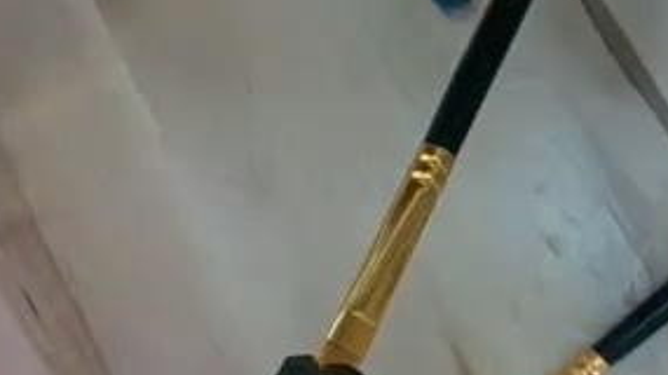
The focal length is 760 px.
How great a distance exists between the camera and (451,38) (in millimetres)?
155

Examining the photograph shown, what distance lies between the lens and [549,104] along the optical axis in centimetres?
15.1

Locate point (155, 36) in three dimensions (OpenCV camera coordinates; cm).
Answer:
(-3.9, -3.2, 16.4)

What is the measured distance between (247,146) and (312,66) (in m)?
0.021

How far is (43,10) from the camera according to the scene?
0.169 m

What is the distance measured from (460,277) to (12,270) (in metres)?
0.096

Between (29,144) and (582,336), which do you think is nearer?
(582,336)

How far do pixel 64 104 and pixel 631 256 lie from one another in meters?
0.120

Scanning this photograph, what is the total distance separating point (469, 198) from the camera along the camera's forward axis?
0.150m

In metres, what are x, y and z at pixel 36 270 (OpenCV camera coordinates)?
(-0.066, 0.018, 0.160)

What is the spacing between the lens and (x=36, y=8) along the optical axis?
0.170 metres

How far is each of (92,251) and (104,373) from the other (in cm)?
2.6

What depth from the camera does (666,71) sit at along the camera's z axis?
14.9 centimetres

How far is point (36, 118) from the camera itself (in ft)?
0.544

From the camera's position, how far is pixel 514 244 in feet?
0.485

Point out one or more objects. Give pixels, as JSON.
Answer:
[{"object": "paintbrush", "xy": [498, 12]}]

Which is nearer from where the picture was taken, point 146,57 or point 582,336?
point 582,336
